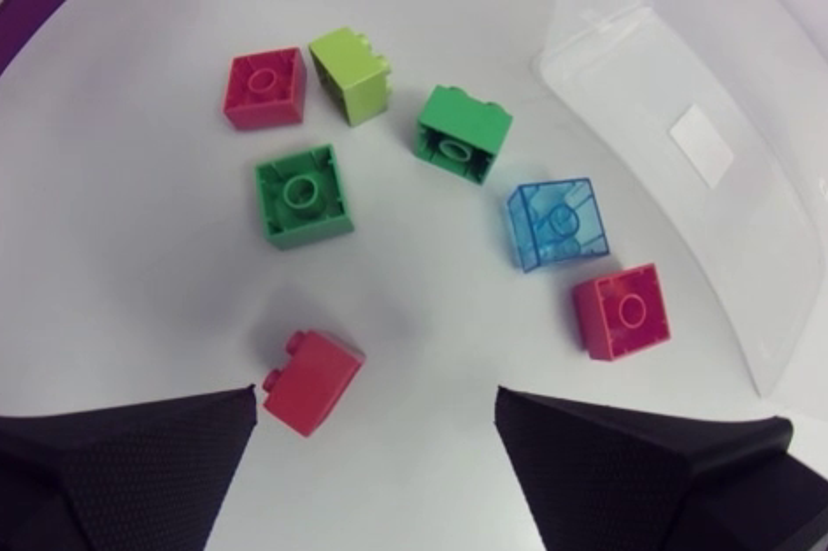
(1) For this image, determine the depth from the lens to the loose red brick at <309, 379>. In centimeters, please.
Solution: 12.6 centimeters
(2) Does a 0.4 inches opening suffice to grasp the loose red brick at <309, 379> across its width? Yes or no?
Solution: no
